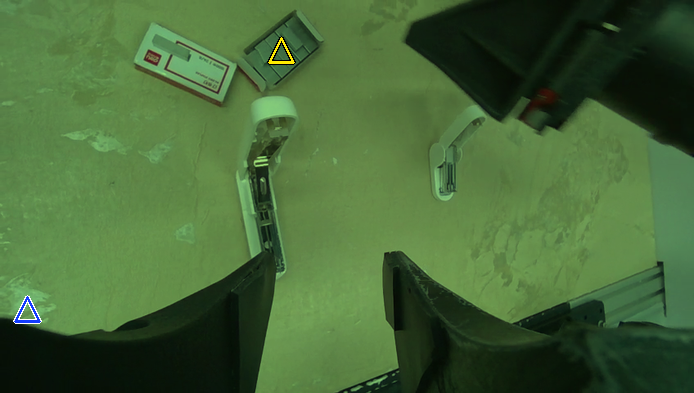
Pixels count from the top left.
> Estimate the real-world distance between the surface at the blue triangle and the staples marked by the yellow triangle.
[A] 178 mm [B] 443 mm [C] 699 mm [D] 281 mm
D
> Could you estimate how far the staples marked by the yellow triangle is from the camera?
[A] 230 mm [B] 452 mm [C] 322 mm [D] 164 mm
C
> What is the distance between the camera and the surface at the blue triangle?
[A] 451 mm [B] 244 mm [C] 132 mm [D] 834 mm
B
